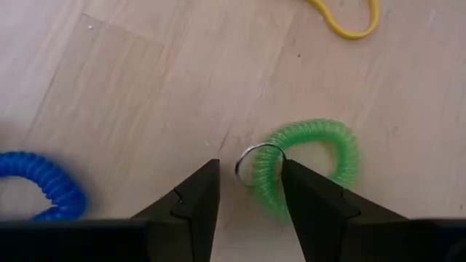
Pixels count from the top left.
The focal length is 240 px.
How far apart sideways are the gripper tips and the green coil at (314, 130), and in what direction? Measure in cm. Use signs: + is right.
2.8
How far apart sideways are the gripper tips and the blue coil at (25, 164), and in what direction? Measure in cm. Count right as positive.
-9.3
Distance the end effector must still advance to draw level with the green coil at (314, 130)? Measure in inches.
0.3
